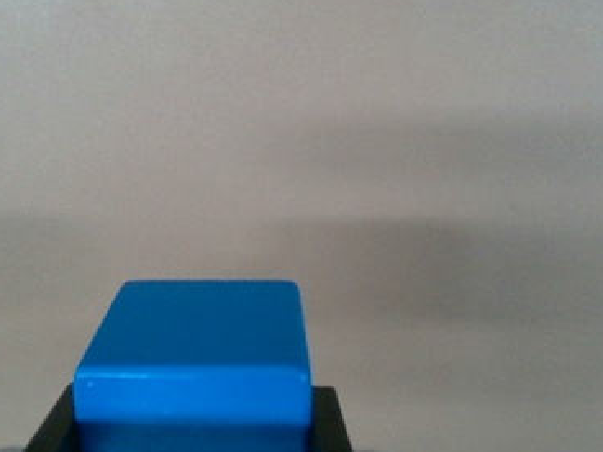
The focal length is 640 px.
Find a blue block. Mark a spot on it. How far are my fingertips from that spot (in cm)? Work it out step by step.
Where the fingertips would meet: at (204, 421), depth ≈ 16.4 cm
Blue block: at (194, 377), depth ≈ 13.1 cm
Forward = object depth - fingertip depth = 13.1 - 16.4 = -3.3 cm
Right of the fingertips ≈ 0.0 cm
Down from the fingertips ≈ -2.1 cm
Distance = sqrt(forward^2 + right^2 + down^2) = sqrt((-3.3)^2 + 0.0^2 + (-2.1)^2) = 3.9 cm
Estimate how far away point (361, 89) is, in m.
0.34
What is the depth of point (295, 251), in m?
0.37
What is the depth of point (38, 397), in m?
0.40
